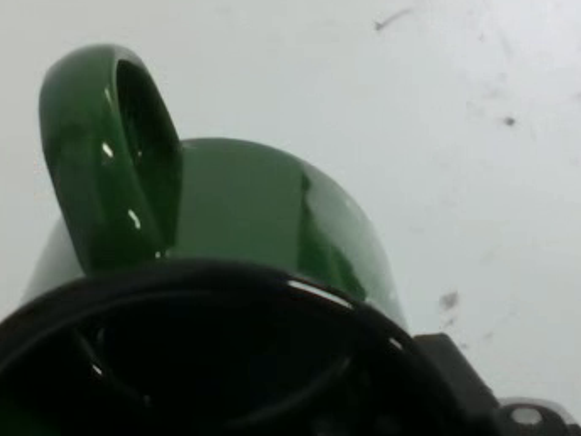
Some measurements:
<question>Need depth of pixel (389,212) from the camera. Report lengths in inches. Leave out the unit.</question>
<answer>15.8</answer>
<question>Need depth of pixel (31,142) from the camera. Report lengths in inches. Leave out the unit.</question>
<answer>15.0</answer>
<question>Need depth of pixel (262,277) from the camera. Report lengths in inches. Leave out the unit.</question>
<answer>5.7</answer>
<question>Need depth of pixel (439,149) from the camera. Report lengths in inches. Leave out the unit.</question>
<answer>16.8</answer>
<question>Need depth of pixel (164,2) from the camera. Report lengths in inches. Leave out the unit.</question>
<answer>17.3</answer>
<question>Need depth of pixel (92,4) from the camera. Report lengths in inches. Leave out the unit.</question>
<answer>16.8</answer>
